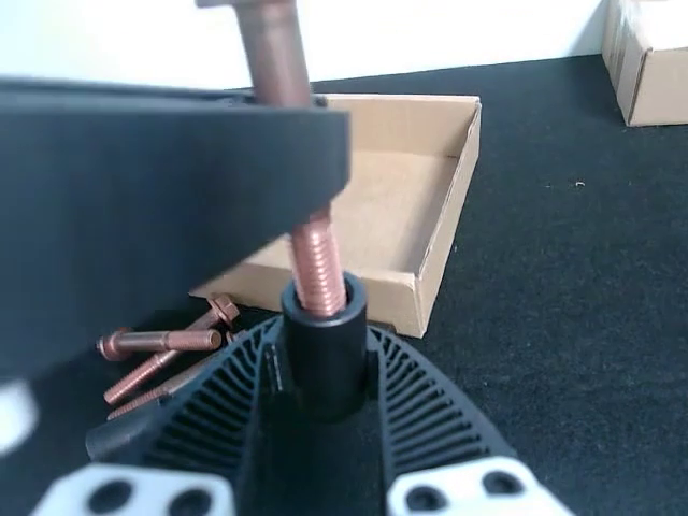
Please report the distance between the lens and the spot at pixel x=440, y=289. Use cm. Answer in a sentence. Relative to the camera, the spot at pixel x=440, y=289 sits at a depth of 25.5 cm.
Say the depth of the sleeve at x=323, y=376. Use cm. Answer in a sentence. The distance from the camera to the sleeve at x=323, y=376 is 11.5 cm.
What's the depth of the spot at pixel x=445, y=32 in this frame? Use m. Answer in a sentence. The depth of the spot at pixel x=445, y=32 is 0.398 m.
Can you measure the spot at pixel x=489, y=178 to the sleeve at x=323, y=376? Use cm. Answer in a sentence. The vector from the spot at pixel x=489, y=178 to the sleeve at x=323, y=376 has a length of 23.0 cm.
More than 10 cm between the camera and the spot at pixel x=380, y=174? yes
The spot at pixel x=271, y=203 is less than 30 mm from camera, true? no
